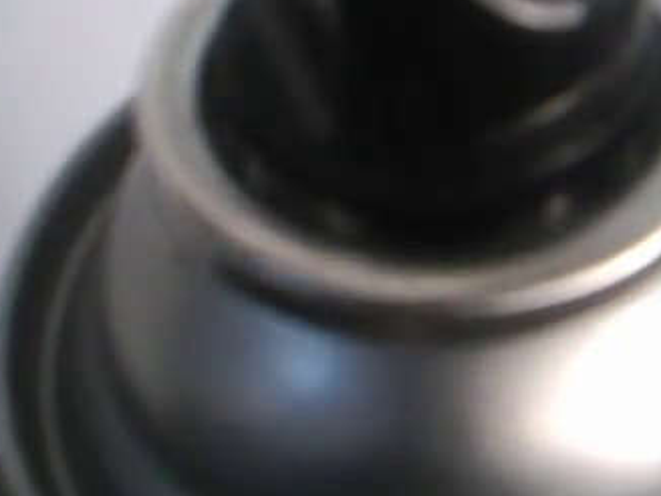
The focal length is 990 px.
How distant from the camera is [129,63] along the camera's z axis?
211 millimetres

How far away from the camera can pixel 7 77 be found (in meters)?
0.201

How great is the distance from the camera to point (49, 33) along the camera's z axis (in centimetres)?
20.4

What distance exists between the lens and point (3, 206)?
202 millimetres

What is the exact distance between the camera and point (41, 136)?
0.204m

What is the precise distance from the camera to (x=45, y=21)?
0.669ft

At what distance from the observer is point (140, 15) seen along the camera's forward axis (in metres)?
0.211
